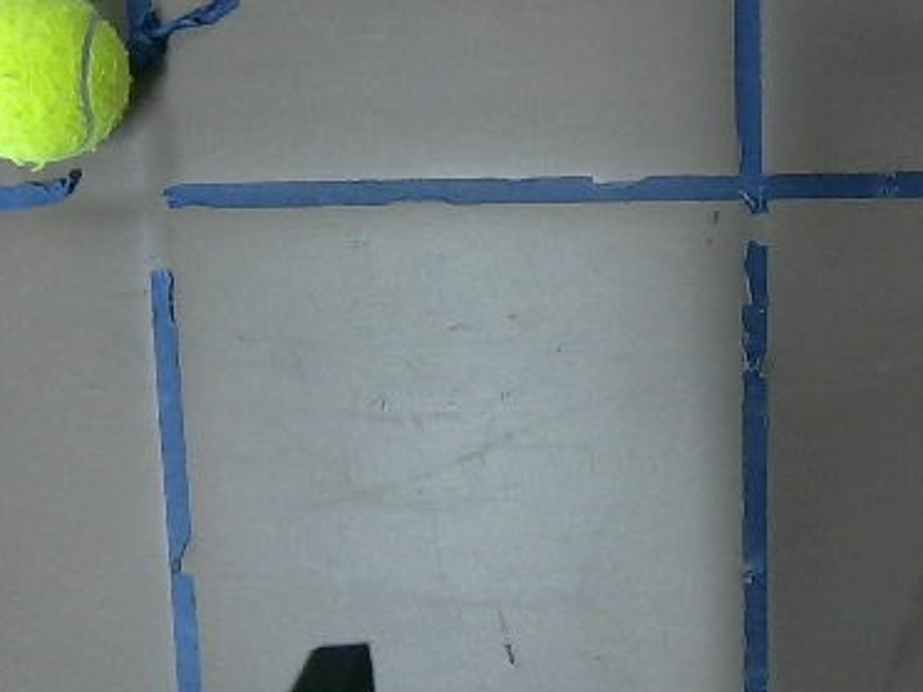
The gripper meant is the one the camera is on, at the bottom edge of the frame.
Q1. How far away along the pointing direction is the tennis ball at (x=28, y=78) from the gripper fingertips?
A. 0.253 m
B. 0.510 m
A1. A.

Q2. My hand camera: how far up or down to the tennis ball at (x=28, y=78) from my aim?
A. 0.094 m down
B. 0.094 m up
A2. B.

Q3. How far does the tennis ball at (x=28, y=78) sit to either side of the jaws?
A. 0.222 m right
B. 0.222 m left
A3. B.

